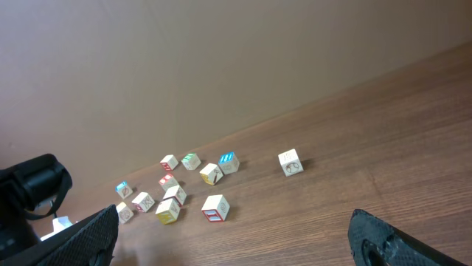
If the gripper sweeps from the far right of the camera view to the far left, does it pass the yellow-faced cube at pixel 167,210 before or after passing its current position?
Options: before | after
after
Would a small leftward shift of the gripper, as seen by the wrist camera, take it toward or away from the shell-and-W cube at pixel 212,174?
Options: toward | away from
toward
